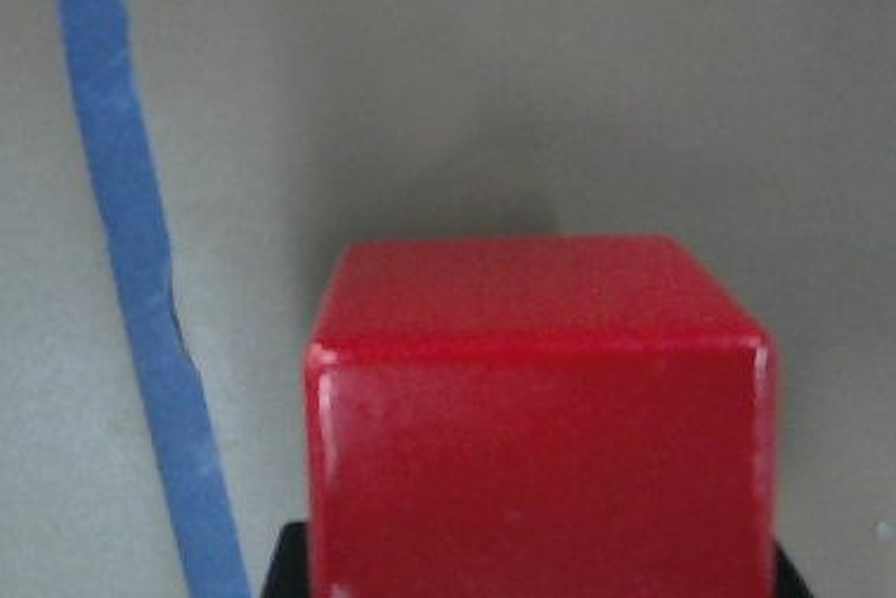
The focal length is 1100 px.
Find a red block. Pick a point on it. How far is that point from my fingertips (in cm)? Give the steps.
Where the fingertips would meet: at (520, 577), depth ≈ 16.0 cm
Red block: at (542, 407), depth ≈ 11.4 cm
Forward = object depth - fingertip depth = 11.4 - 16.0 = -4.6 cm
Right of the fingertips ≈ -0.1 cm
Down from the fingertips ≈ -3.4 cm
Distance = √(forward² + right² + down²) = √((-4.6)² + (-0.1)² + (-3.4)²) = 5.7 cm
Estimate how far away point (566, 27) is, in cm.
16.8
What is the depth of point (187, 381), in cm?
17.4
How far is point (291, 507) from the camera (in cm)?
17.8
